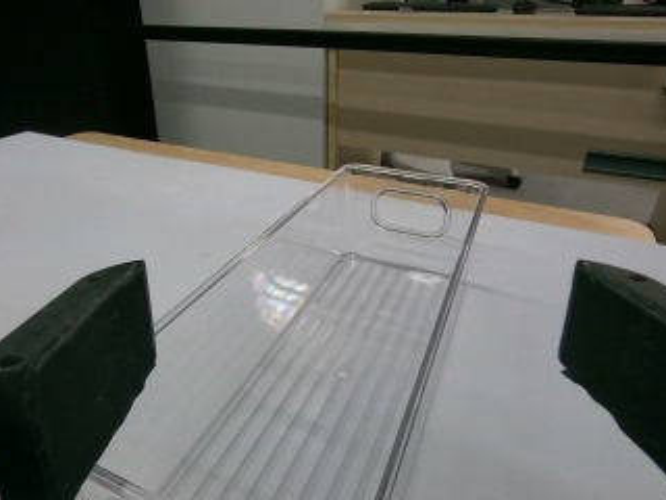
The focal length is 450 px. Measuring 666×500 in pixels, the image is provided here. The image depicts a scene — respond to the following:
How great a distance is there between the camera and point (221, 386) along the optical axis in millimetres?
225

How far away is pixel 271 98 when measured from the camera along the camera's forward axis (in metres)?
1.600

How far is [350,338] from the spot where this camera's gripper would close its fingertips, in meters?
0.165

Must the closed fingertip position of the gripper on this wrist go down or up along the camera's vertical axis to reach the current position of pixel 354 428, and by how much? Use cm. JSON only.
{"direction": "down", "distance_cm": 7.6}

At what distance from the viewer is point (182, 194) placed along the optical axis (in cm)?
45.8

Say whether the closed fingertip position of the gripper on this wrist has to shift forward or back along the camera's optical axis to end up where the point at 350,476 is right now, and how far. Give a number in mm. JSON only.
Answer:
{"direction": "forward", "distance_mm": 81}

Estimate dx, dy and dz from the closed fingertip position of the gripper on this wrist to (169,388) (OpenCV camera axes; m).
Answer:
(-0.076, 0.052, 0.082)

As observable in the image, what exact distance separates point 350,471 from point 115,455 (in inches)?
4.14

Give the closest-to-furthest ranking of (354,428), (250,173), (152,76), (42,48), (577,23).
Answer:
(354,428)
(250,173)
(577,23)
(42,48)
(152,76)

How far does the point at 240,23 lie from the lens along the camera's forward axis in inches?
59.03

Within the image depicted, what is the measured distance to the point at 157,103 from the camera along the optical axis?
1797 mm

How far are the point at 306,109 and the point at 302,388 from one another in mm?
1446

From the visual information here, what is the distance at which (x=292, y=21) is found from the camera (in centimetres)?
143.2

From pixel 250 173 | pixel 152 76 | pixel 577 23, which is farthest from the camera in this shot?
pixel 152 76

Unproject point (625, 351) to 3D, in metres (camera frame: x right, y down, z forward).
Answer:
(0.051, 0.018, 0.080)

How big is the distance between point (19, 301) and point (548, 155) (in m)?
1.399

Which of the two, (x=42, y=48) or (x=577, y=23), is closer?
(x=577, y=23)

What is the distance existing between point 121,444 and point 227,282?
0.090 metres

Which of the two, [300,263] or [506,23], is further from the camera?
[506,23]

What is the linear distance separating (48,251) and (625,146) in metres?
1.410

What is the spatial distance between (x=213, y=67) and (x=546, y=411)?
5.513ft

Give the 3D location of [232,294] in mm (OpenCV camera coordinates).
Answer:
(-47, 21, 210)

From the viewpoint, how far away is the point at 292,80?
153.8 cm

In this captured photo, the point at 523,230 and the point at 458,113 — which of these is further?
the point at 458,113

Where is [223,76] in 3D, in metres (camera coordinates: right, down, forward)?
(-0.399, -0.634, 1.630)

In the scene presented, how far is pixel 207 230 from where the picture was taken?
1.285 feet

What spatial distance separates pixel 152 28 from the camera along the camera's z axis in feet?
4.357
